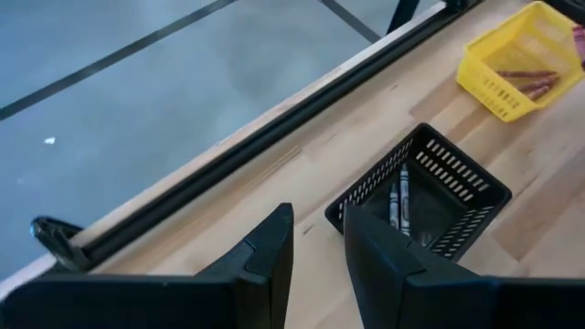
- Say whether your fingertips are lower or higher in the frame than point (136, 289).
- higher
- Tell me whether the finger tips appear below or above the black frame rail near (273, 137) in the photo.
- below
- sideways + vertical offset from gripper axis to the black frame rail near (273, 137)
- left 3.6 centimeters; down 3.5 centimeters
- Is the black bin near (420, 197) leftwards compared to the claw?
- nope
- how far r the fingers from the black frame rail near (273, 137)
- 26.2 centimeters
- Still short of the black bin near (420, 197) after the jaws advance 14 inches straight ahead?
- nope
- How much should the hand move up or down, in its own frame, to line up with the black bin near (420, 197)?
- down 9.3 centimeters
